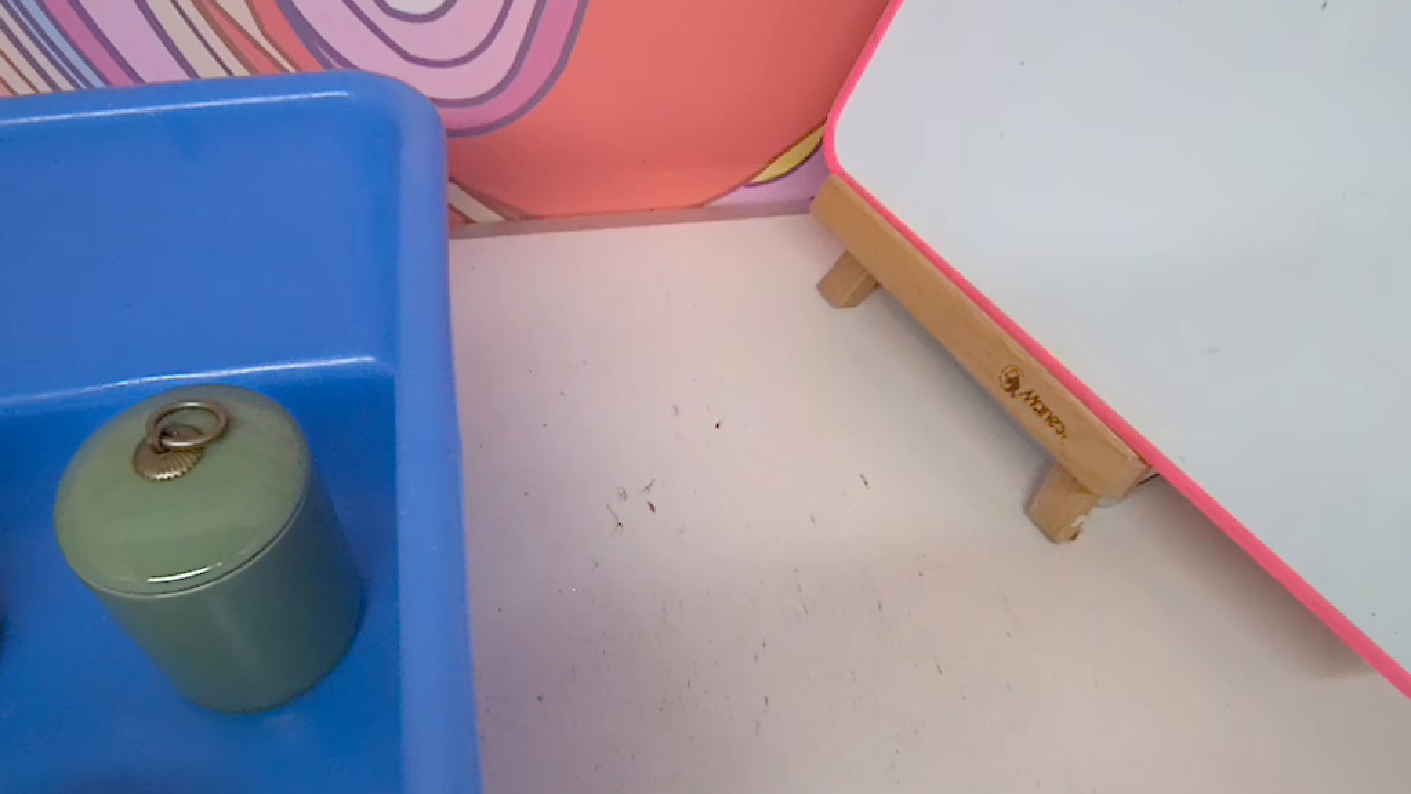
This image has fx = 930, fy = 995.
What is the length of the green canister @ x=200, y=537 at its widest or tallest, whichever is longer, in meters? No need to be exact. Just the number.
0.11
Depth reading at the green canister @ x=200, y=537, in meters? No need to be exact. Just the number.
0.29
